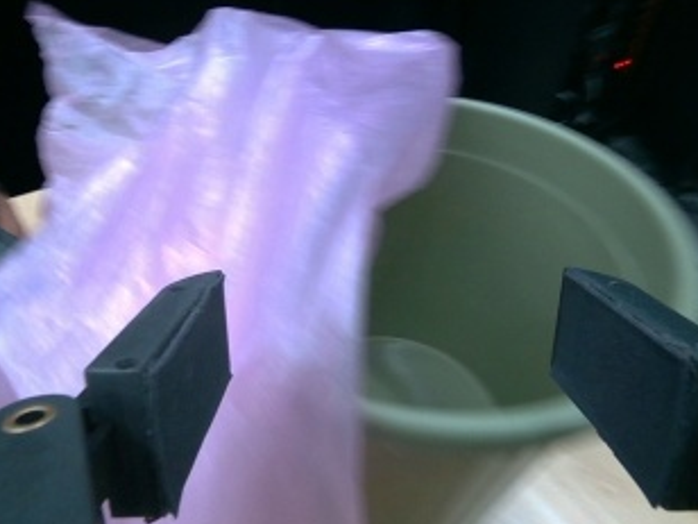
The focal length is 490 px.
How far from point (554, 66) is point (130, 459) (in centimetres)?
167.2

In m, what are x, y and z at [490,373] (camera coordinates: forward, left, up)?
(0.330, -0.095, -0.075)

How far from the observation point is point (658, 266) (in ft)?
0.686

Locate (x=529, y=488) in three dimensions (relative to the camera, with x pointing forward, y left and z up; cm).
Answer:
(31.8, -11.8, -14.8)

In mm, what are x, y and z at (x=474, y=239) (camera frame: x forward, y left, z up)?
(318, -81, 15)

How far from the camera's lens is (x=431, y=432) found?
0.481 ft

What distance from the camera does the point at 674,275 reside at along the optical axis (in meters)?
0.194

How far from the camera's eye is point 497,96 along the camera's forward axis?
62.14 inches

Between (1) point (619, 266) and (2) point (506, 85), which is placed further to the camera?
(2) point (506, 85)

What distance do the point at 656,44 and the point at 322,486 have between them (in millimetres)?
2065

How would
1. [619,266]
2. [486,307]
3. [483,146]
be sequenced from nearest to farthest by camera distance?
1. [619,266]
2. [483,146]
3. [486,307]

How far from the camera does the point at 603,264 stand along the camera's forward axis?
0.249m

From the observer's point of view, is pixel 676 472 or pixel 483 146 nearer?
pixel 676 472

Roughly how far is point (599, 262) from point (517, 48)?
142.9 centimetres

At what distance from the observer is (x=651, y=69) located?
1726 mm

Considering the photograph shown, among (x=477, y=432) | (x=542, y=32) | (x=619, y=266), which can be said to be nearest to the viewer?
(x=477, y=432)

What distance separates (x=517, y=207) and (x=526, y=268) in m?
0.037

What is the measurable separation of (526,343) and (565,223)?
3.11 inches

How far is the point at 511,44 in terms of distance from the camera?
1473 mm

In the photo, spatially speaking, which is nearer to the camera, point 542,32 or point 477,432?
point 477,432

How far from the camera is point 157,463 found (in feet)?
0.198

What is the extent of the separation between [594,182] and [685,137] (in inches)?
64.00

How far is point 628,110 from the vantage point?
6.180 ft
